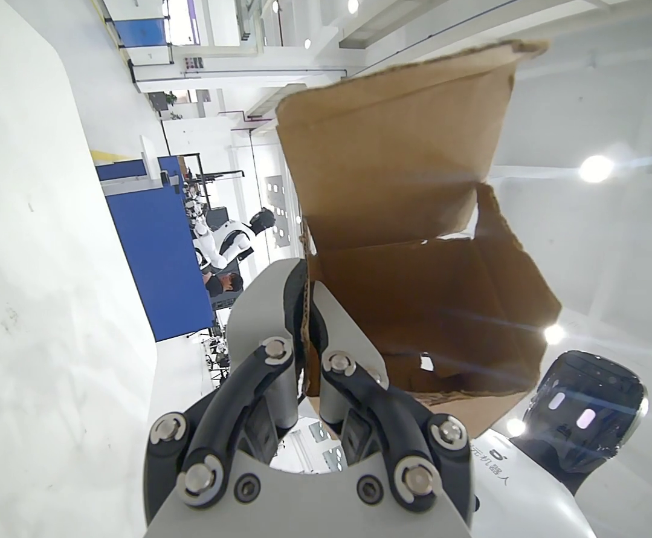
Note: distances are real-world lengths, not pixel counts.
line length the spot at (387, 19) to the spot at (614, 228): 171.0 in.
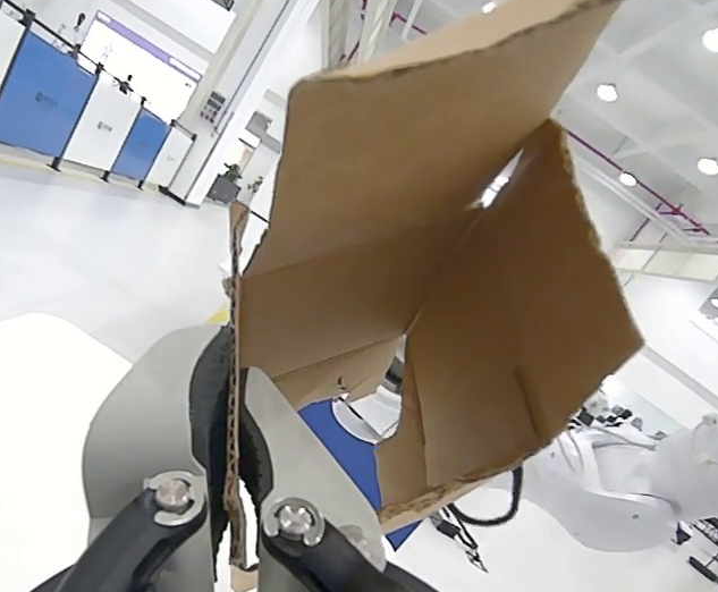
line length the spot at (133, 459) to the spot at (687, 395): 320.1 in.
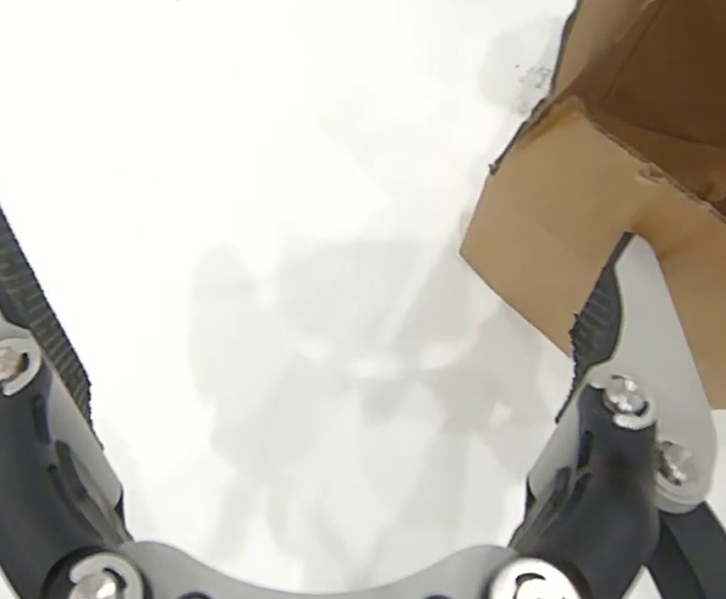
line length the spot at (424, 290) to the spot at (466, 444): 2.1 in.
